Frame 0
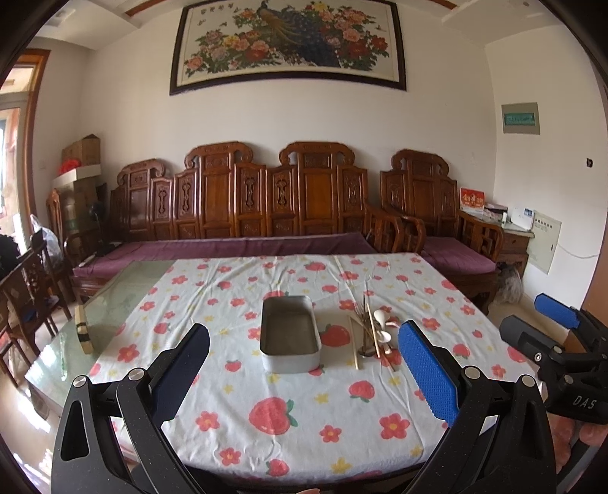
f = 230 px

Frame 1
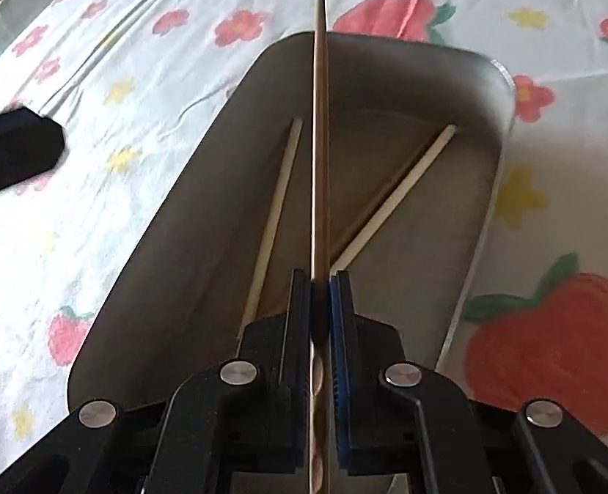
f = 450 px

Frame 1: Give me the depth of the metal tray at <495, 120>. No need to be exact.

roughly 0.2 metres

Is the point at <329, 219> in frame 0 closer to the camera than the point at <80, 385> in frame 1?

no

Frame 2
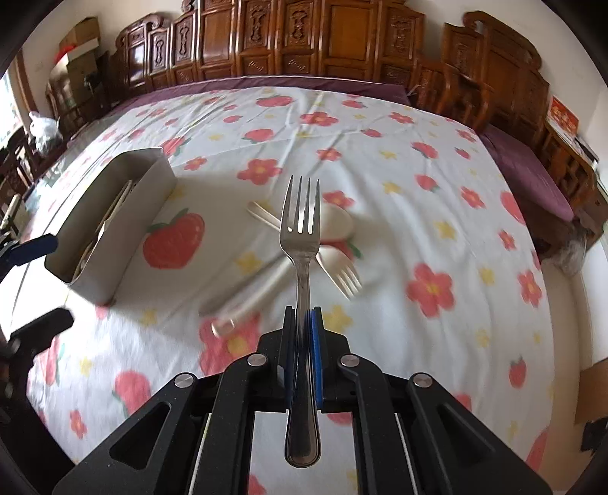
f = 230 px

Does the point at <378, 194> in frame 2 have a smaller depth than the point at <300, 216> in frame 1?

no

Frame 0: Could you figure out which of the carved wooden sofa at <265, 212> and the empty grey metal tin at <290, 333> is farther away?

the carved wooden sofa

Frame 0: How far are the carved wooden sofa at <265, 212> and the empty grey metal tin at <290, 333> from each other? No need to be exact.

roughly 1.1 metres

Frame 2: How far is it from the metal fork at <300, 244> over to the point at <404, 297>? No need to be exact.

roughly 0.1 metres

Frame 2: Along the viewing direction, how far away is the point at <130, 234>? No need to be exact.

roughly 0.2 metres

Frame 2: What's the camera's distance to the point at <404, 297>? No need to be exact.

roughly 0.2 metres

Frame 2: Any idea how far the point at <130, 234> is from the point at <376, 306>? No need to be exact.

roughly 0.3 metres

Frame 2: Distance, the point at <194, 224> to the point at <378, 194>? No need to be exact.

roughly 0.2 metres

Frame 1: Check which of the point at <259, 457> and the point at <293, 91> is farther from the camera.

the point at <293, 91>

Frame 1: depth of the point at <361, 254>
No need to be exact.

roughly 0.2 metres

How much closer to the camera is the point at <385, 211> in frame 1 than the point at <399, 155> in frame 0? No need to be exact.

1.3 metres

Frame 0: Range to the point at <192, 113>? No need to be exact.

roughly 1.4 metres

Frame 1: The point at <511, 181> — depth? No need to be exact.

roughly 0.2 metres

